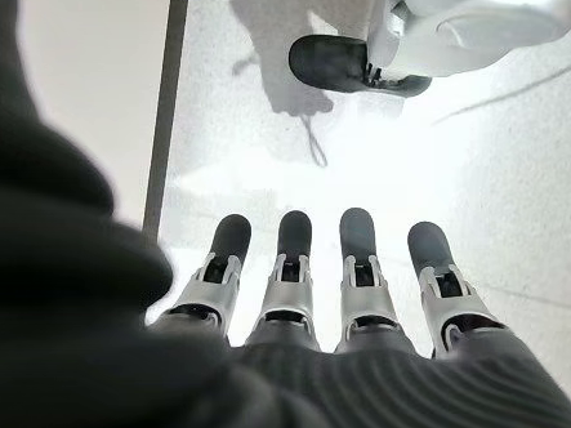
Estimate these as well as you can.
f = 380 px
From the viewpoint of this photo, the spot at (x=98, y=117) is 38.0 cm away.
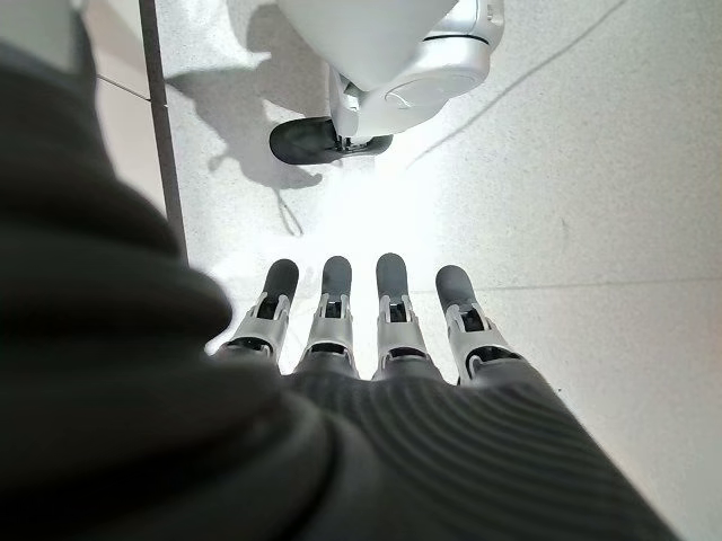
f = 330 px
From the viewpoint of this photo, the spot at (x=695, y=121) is 48.7 cm away.
